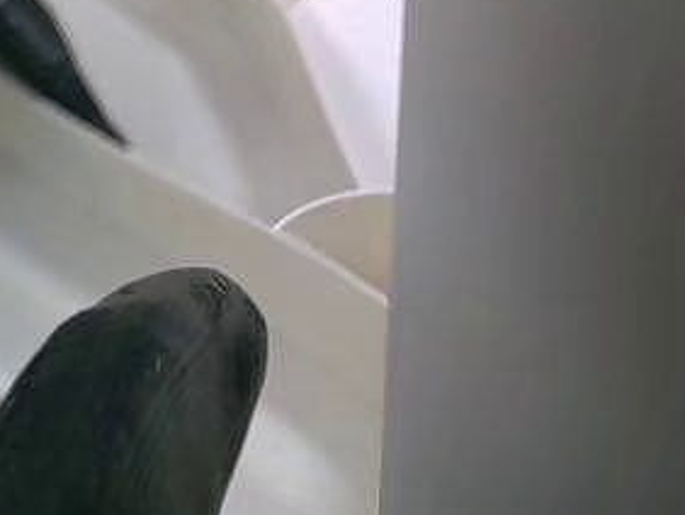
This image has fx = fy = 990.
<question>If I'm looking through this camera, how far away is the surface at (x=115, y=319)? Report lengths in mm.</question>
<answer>~75 mm</answer>
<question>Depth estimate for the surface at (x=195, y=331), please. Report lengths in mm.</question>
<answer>~77 mm</answer>
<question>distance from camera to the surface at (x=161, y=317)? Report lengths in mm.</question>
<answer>~76 mm</answer>
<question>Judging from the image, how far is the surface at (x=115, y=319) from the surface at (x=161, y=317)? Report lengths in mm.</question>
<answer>~3 mm</answer>
